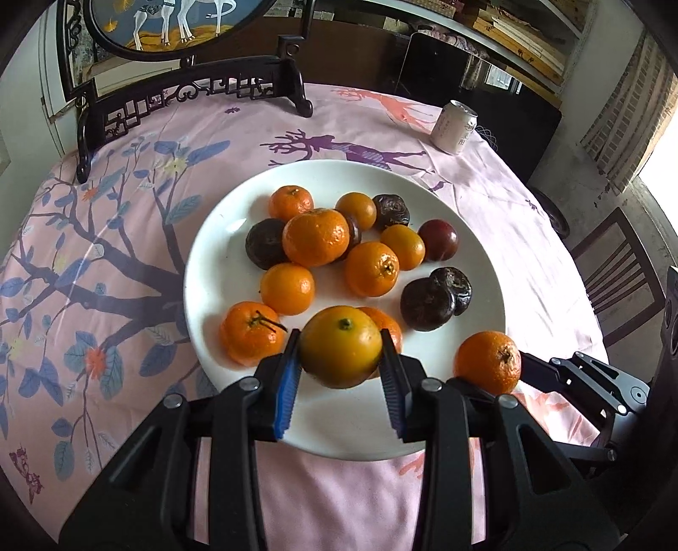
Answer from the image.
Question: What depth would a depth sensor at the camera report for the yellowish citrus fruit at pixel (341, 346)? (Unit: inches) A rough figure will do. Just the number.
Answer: 4

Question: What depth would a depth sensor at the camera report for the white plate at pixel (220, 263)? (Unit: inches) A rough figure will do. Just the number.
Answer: 7

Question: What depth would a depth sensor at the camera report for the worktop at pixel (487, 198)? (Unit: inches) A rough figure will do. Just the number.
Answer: 13

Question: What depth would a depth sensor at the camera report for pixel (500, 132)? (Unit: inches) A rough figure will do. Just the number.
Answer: 39

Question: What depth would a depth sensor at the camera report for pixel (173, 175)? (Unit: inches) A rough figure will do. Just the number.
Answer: 9

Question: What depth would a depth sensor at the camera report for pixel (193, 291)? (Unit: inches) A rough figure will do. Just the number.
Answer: 6

